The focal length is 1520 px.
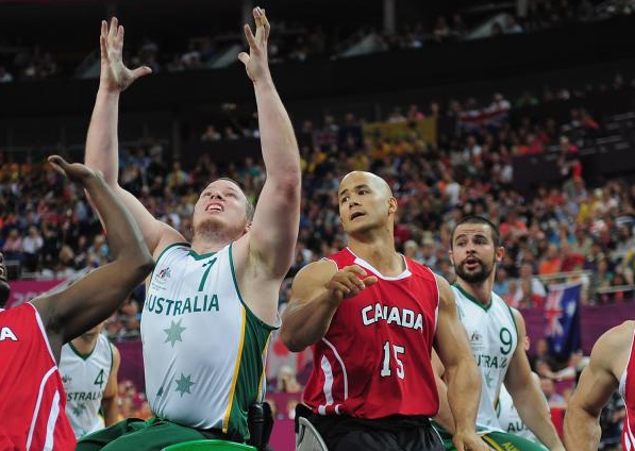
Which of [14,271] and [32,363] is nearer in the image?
[32,363]

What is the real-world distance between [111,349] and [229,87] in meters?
25.1

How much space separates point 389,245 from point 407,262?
0.46 ft

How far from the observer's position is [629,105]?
2666cm

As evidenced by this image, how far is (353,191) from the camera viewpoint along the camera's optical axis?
6561mm

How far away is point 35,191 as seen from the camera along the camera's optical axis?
109ft

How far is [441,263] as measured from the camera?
72.1 ft

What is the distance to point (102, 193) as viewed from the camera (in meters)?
5.18

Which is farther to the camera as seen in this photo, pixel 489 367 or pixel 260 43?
pixel 489 367

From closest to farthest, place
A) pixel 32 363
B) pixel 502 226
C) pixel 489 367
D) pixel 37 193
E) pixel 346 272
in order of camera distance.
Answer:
pixel 32 363
pixel 346 272
pixel 489 367
pixel 502 226
pixel 37 193

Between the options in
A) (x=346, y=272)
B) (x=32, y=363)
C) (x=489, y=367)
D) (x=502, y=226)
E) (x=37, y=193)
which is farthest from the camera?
(x=37, y=193)

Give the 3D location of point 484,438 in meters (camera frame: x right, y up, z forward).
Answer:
(0.78, -0.99, 7.08)

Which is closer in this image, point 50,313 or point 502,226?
point 50,313

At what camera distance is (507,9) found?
3507 cm

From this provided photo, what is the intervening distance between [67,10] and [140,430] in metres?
33.2

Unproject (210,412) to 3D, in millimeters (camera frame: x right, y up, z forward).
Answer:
(-425, -739, 6005)

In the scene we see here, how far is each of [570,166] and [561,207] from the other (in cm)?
179

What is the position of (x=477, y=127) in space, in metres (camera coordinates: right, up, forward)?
(3.07, 1.89, 29.63)

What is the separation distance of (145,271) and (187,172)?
27.5m

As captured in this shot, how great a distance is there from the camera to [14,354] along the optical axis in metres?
5.04

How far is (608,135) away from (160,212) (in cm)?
947

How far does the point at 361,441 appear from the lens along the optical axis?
618 cm

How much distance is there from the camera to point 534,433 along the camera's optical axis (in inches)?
308
